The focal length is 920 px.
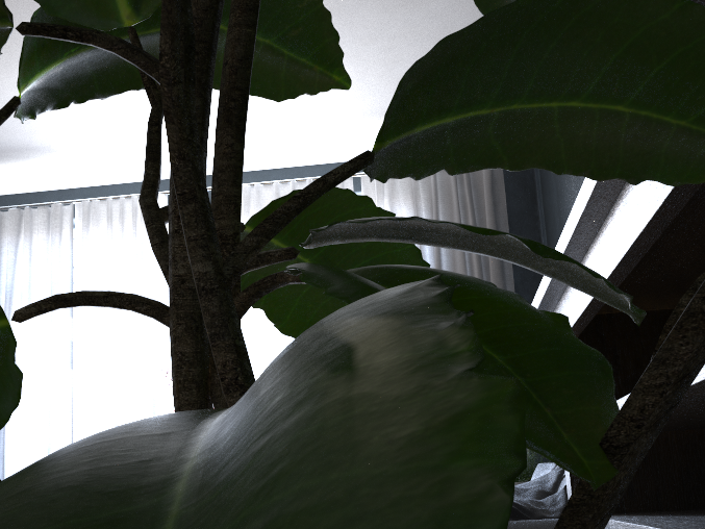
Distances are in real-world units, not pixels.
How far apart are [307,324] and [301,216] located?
0.10 m

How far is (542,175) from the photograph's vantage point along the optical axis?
5.93 metres

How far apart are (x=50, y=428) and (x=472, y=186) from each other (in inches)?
126

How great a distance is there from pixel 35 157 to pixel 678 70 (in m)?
6.18

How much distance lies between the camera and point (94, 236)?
625 cm

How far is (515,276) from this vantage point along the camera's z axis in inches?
240

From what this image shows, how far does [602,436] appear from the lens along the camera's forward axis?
0.31 meters

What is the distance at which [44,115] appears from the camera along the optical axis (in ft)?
18.0

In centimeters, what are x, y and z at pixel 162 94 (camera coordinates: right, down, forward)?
(-7, -6, 33)

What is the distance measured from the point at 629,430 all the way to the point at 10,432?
6.33 metres

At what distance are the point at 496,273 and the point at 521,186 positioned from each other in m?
0.70

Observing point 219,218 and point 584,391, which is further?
point 219,218

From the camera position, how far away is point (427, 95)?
15.1 inches

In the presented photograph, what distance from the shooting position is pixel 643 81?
1.36 ft

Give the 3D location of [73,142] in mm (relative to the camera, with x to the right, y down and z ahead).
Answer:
(-1802, -790, 5911)

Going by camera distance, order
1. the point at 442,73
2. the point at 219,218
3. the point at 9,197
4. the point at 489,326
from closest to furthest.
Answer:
1. the point at 489,326
2. the point at 442,73
3. the point at 219,218
4. the point at 9,197

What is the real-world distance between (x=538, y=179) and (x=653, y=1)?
5847 mm

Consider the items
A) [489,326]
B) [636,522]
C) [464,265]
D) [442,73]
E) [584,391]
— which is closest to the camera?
[584,391]

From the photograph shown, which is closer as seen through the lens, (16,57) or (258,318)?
(16,57)

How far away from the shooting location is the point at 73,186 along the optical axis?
658 cm

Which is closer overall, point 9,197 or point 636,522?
point 636,522

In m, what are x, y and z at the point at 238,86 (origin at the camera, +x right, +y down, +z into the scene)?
(-0.06, -0.09, 0.45)

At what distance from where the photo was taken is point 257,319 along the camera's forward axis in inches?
238
